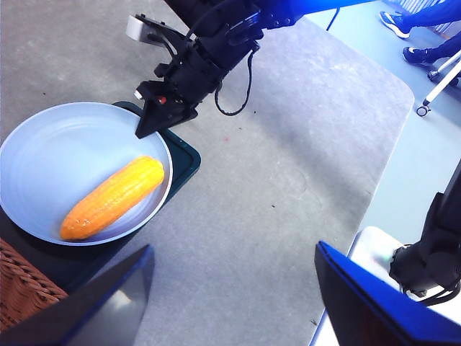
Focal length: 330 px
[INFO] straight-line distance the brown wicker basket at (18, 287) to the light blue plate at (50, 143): 8.2in.
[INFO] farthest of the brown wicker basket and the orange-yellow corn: The orange-yellow corn.
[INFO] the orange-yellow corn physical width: 1.8in.
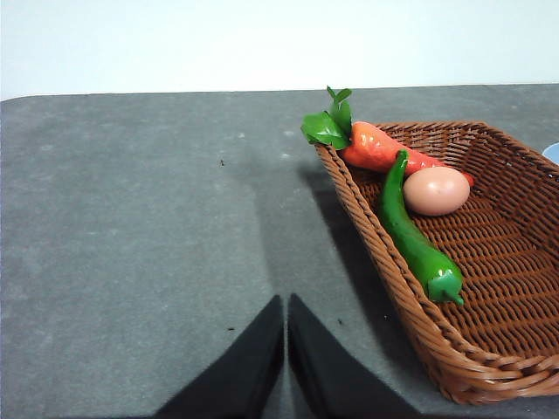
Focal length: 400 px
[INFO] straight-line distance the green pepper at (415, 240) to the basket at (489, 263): 3.2in.
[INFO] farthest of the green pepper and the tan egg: The tan egg.
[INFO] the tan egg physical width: 2.3in.
